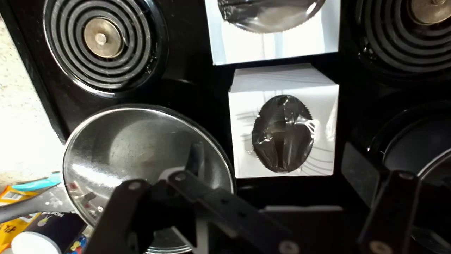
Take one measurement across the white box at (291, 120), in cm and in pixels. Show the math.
Physical span ≈ 11.0 cm
Endpoints: (230, 122), (336, 119)
Apparent span = sqrt((336 - 230)^2 + (122 - 119)^2) = 106 px
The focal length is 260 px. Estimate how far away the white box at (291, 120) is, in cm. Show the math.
Distance = focal length * physical span / apparent span = 260 * 11.0 / 106 = 27.0 cm
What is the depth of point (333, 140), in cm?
27.8
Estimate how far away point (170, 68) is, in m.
0.396
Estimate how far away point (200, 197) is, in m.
0.096
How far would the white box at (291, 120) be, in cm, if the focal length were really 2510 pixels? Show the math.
Distance = focal length * physical span / apparent span = 2510 * 11.0 / 106 = 260.5 cm
